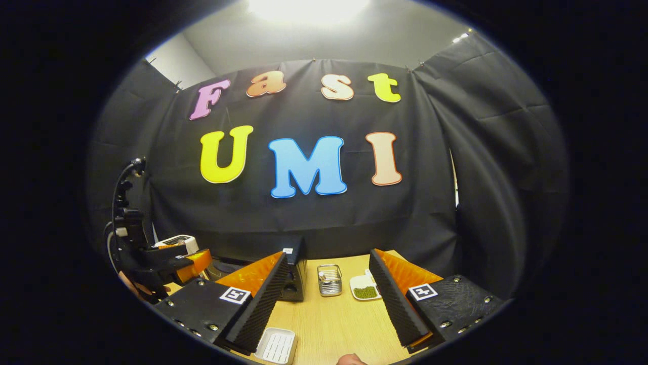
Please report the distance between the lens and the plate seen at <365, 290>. ~406 millimeters
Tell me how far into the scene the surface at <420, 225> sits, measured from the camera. ~722 millimeters
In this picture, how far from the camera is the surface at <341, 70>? ~779 millimeters
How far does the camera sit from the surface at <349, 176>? ~725 millimeters
